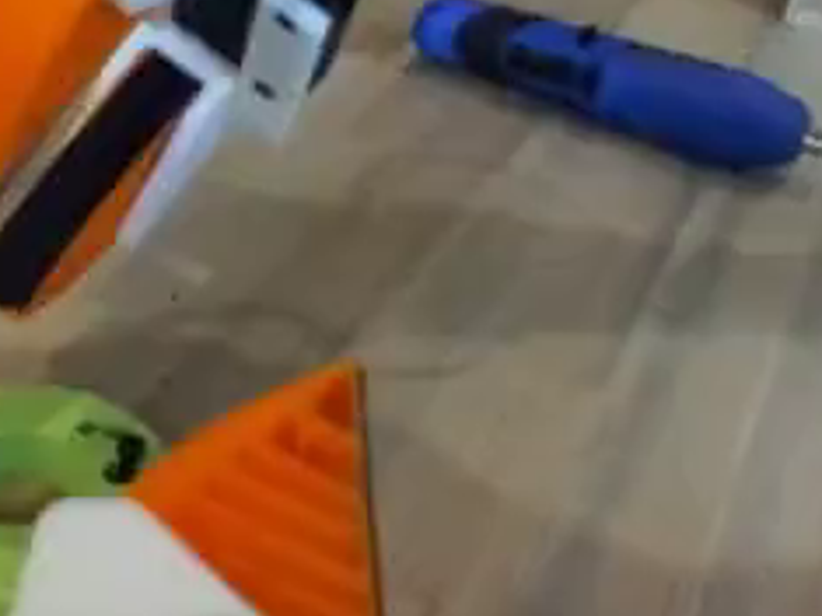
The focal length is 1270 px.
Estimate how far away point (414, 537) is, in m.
0.400
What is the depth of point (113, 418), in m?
0.391
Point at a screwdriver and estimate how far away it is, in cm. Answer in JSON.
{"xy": [694, 106], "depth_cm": 62.6}
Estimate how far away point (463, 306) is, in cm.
50.8
